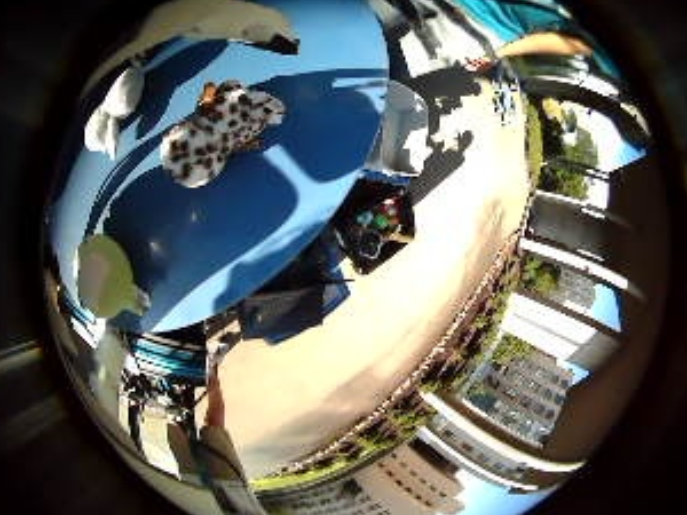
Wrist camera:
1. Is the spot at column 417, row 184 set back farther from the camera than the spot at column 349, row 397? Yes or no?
no
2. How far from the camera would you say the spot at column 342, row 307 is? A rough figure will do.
approximately 1.6 meters
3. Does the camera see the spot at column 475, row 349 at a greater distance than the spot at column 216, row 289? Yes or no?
yes
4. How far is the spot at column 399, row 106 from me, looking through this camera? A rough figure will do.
approximately 0.5 meters
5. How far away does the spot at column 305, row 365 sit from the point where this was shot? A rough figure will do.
approximately 1.6 meters
